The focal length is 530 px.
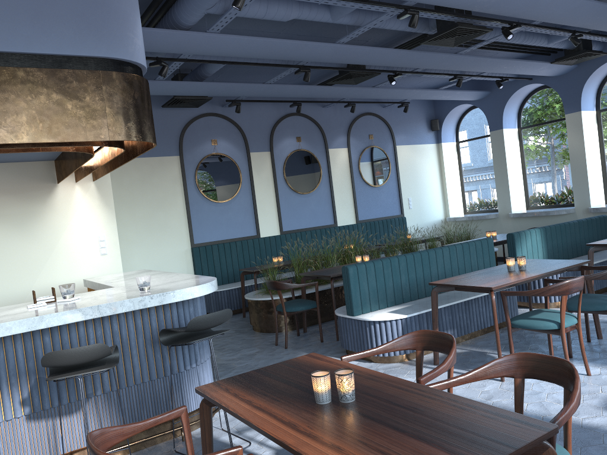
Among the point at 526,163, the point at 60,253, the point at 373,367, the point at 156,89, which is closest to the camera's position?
the point at 373,367

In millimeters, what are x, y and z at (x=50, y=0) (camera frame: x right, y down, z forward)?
(-1715, -1542, 3565)

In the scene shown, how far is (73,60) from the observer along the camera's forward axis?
3.66 meters

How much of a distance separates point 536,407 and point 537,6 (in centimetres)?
417

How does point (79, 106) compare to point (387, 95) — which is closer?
point (79, 106)

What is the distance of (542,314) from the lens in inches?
165

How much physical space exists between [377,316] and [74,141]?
306 centimetres

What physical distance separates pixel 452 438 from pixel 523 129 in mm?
10146

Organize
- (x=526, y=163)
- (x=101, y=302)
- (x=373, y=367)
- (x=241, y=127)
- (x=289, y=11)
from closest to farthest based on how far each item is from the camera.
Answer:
(x=101, y=302), (x=373, y=367), (x=289, y=11), (x=241, y=127), (x=526, y=163)

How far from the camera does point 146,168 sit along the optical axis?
8.37 meters

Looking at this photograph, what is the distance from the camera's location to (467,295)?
5.53 meters

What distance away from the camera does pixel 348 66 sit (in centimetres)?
786

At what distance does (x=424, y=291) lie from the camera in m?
5.65

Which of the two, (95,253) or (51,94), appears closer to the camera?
(51,94)

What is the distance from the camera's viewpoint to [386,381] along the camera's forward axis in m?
2.30

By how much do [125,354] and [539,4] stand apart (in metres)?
5.27

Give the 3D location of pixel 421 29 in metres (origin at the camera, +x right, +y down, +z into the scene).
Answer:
(1.45, -2.45, 6.49)

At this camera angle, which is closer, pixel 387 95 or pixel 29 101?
pixel 29 101

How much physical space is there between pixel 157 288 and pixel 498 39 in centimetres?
597

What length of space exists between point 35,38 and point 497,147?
9.14 meters

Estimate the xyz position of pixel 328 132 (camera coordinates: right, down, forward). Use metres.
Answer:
(0.48, -1.86, 10.30)

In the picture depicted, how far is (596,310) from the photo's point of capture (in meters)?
4.41

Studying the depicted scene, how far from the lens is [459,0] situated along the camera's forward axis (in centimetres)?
508
